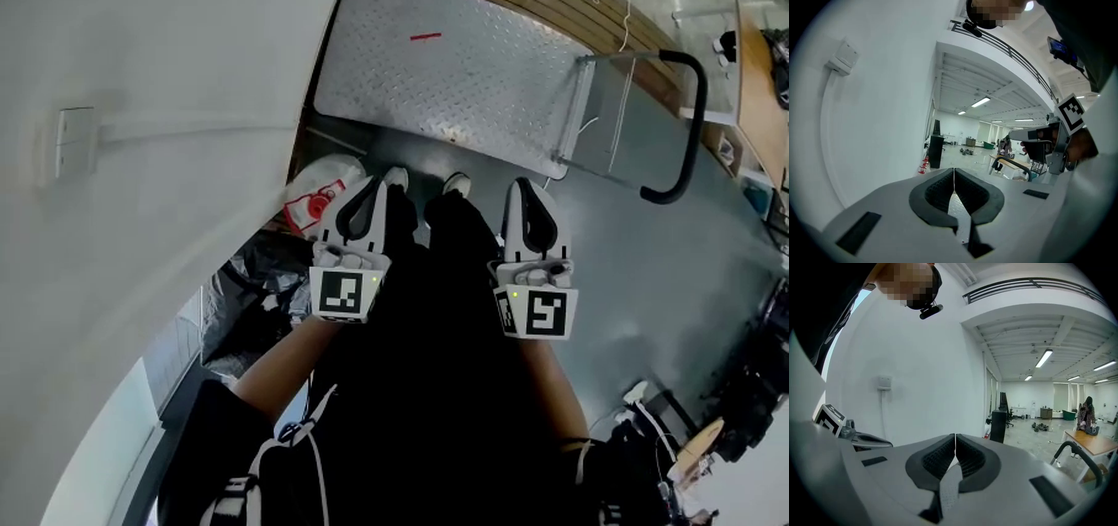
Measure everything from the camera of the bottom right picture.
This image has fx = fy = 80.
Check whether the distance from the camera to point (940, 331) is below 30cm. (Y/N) N.
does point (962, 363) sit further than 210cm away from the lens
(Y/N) N.
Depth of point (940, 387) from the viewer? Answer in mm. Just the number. 754
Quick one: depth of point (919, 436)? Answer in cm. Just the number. 56.5
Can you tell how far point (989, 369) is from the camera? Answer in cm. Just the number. 275.6
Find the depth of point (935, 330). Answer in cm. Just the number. 65.3
